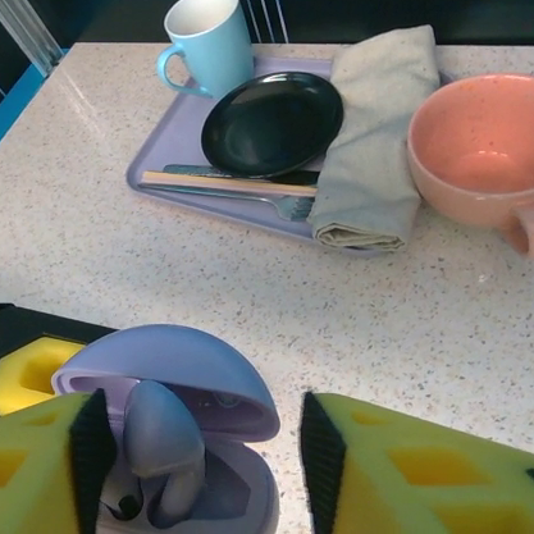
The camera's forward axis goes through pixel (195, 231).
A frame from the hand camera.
Prompt: Where does the mug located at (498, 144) lie, in cm, relative to the point between the gripper's closed fingertips? Use camera axes x right, y down, z forward.
Response: [25.2, -10.8, 32.2]

Prompt: Starting at the gripper's fingertips, how far do you go along each camera axis (x right, y down, z forward) to get to the lilac earbud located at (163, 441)? Answer in cm as x, y, z.
Response: [-0.7, 0.5, 0.0]

